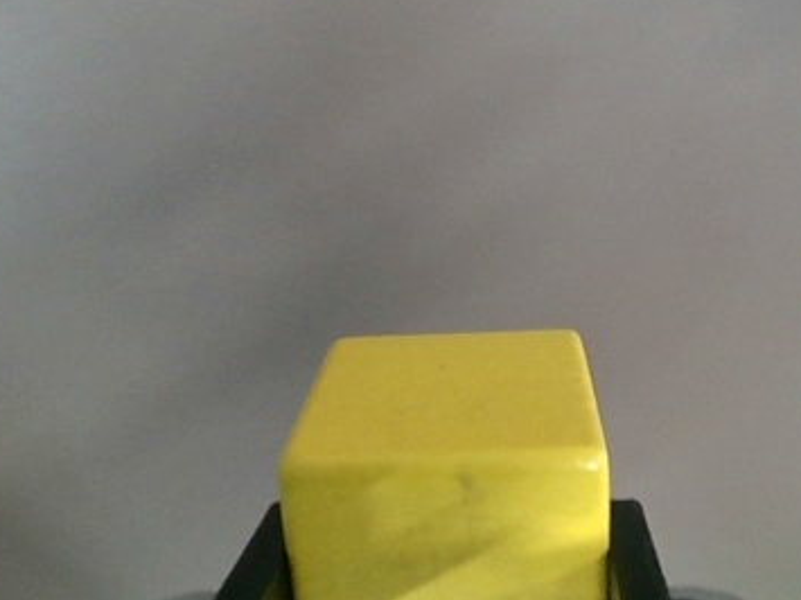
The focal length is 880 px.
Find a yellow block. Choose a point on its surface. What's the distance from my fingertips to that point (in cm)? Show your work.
Where the fingertips would meet: pixel (455, 542), depth ≈ 16.4 cm
Yellow block: pixel (445, 463), depth ≈ 13.4 cm
Ahead = object depth − fingertip depth = 13.4 − 16.4 = -3.0 cm
Right of the fingertips ≈ 0.0 cm
Down from the fingertips ≈ -2.3 cm
Distance = √(ahead² + right² + down²) = √((-3.0)² + 0.0² + (-2.3)²) = 3.8 cm
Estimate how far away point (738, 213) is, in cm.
38.4
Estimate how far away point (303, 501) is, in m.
0.136
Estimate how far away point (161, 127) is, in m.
0.344
